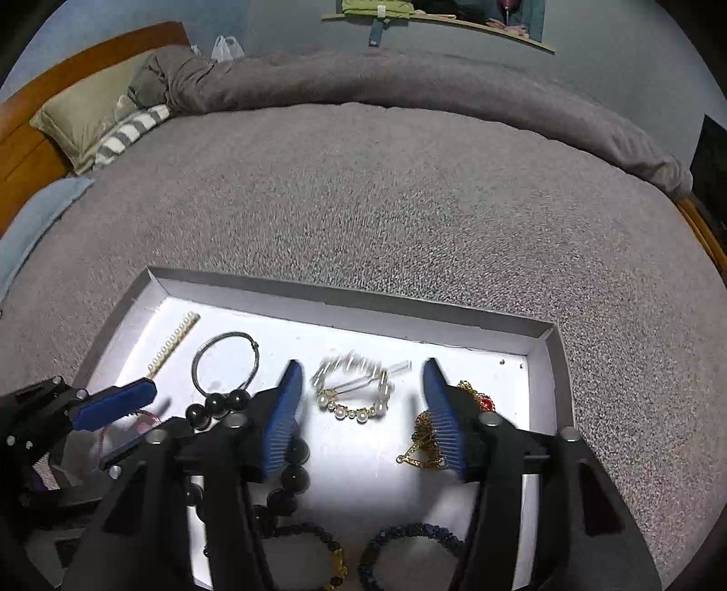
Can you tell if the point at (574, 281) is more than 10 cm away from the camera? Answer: Yes
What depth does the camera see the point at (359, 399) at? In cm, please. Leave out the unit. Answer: 14.6
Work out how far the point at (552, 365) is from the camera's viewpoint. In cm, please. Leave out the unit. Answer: 12.1
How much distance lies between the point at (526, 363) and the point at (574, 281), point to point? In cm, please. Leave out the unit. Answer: 10.9
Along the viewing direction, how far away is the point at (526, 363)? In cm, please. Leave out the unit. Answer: 15.0
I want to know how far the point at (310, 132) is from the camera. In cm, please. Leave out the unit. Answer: 40.2
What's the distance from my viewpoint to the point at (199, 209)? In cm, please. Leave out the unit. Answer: 27.9
